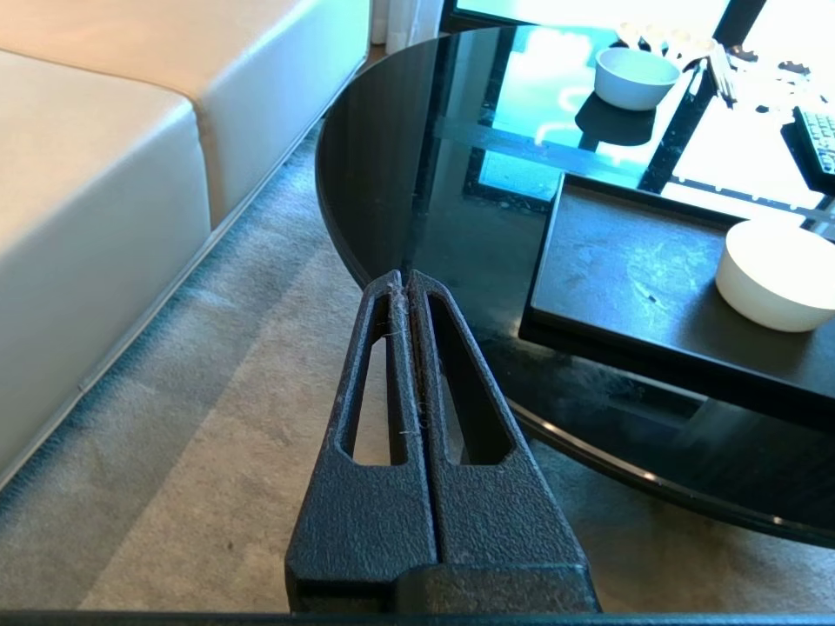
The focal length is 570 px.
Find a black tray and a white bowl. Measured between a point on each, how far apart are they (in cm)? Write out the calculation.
Black tray: at (628, 307), depth ≈ 52.9 cm
White bowl: at (636, 72), depth ≈ 85.6 cm
Difference in the image plane ≈ 40.5 cm
Depth difference = 85.6 − 52.9 = 32.7 cm
Total distance = √(difference in the image plane² + depth difference²) = √(40.5² + 32.7²) = 52.1 cm
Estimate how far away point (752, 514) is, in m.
0.403
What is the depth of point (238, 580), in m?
0.773
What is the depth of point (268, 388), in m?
0.990
